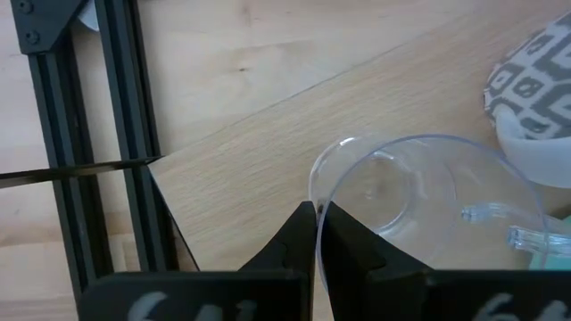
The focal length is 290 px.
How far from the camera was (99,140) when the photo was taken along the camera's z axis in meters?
0.223

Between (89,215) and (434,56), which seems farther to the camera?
(89,215)

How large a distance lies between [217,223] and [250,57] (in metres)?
0.124

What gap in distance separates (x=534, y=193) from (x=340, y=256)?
0.565ft

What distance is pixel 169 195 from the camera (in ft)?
0.603

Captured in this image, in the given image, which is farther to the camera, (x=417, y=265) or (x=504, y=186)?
(x=504, y=186)

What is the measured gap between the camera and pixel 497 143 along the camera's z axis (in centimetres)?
17.5

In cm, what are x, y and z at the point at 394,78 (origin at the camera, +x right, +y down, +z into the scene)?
(6.4, -5.1, 17.4)

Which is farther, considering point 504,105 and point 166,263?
point 166,263

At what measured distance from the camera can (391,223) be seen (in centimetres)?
18.4

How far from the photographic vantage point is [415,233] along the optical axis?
0.184m

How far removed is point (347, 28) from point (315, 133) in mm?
93

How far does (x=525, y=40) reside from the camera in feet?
0.554

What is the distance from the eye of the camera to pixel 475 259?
0.183 m

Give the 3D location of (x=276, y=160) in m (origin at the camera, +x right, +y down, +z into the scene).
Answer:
(-0.008, -0.002, 0.181)

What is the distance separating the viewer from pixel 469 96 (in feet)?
0.569

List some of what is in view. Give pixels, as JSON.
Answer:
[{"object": "white mug", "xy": [541, 161]}, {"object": "clear glass", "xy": [428, 209]}]

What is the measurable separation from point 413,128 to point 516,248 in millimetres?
100
